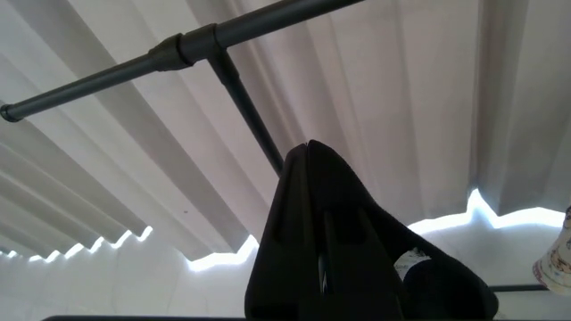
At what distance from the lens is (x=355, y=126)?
95.4 cm

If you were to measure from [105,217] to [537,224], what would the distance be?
209.3cm

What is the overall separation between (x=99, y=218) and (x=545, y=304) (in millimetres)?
2085

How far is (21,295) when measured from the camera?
1809 mm

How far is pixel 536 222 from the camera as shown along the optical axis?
1052mm

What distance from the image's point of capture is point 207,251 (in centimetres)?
146.2

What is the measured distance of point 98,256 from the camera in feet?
5.76

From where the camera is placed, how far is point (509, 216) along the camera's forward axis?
109.4 cm

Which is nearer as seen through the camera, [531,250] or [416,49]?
[416,49]

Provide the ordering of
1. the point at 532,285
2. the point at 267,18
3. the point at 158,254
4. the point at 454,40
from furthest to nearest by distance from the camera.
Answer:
the point at 158,254, the point at 532,285, the point at 454,40, the point at 267,18

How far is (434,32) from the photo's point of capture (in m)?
0.72

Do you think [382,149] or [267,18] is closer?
[267,18]

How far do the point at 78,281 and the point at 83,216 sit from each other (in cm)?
40.3

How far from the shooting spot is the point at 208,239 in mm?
1388

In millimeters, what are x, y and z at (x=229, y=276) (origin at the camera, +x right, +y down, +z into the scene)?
(-249, 545, 1376)

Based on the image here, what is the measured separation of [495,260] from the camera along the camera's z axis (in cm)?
103.7

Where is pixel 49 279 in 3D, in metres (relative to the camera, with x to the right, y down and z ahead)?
(-1.452, 0.732, 1.797)

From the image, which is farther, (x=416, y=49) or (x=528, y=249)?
(x=528, y=249)

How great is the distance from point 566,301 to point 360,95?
91.6 cm

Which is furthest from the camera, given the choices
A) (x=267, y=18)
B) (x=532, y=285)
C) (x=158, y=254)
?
(x=158, y=254)

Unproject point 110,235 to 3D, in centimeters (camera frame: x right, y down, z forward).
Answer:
(-105.2, 45.0, 176.5)

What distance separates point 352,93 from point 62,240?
2013mm

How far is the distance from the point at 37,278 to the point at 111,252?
57.8 centimetres
